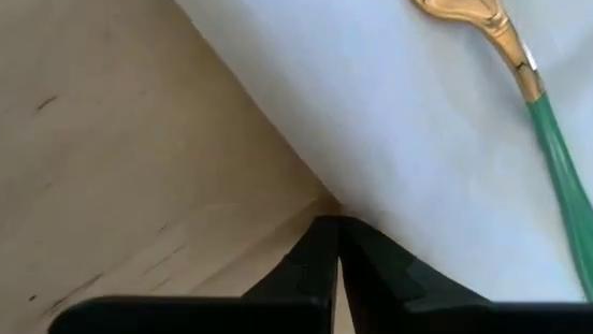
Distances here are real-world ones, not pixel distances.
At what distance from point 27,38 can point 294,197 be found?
7.7 cm

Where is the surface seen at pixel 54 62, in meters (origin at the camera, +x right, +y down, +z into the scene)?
(-0.058, -0.025, 0.082)

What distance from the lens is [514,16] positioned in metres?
0.11

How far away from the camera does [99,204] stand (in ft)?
0.30

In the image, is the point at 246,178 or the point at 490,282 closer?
the point at 246,178

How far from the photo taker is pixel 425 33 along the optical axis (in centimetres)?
10.3

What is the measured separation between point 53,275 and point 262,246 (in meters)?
0.06

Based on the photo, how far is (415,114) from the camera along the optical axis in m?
0.11

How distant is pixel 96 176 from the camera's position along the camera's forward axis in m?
0.09

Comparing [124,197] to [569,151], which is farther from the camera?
[569,151]

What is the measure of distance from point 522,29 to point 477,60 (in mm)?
16

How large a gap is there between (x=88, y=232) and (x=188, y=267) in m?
0.03

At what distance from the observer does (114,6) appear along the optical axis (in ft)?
0.26

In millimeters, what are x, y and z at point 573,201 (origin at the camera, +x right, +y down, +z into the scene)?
(99, 12, 124)

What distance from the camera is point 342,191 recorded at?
109mm

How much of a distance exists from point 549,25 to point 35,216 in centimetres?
16.0

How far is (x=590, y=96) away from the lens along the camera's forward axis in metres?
0.12

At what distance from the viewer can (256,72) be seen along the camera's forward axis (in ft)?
0.32

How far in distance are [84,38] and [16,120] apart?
2.7 cm

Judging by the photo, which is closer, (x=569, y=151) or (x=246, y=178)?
(x=246, y=178)

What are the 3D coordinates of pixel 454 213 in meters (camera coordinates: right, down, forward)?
(0.054, 0.016, 0.119)
